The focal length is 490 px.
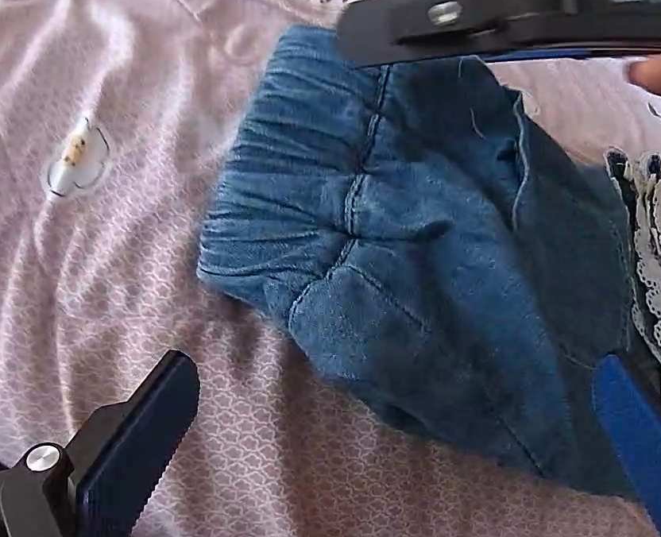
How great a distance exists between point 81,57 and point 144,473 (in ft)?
0.527

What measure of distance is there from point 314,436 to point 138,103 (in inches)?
5.24

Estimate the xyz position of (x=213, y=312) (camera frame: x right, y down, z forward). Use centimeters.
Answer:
(-3.6, 1.4, 14.5)

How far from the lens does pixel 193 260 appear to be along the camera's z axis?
149 millimetres

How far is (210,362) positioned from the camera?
0.455ft

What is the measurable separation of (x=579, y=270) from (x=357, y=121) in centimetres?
11.4

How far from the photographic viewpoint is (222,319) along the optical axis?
145 millimetres

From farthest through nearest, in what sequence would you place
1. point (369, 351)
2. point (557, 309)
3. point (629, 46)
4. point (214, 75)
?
point (214, 75) > point (557, 309) > point (369, 351) > point (629, 46)

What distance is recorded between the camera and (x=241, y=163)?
0.130 m

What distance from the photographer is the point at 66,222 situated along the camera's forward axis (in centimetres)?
14.1

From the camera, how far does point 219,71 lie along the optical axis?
0.634 ft

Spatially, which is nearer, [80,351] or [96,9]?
[80,351]

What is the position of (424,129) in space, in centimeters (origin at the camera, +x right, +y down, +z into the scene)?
(2.8, -4.2, 14.2)

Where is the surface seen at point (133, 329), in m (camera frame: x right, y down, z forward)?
(-0.058, 0.019, 0.136)

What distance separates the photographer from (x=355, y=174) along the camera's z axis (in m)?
0.132

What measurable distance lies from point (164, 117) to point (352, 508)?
0.149 metres

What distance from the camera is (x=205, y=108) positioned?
17.8 centimetres

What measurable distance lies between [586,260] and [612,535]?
0.123 m

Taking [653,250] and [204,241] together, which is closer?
[204,241]

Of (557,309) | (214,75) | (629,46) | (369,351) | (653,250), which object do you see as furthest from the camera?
(653,250)

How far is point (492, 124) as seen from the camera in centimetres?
15.4

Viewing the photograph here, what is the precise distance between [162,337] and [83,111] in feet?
0.293

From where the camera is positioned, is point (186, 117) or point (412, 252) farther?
point (186, 117)
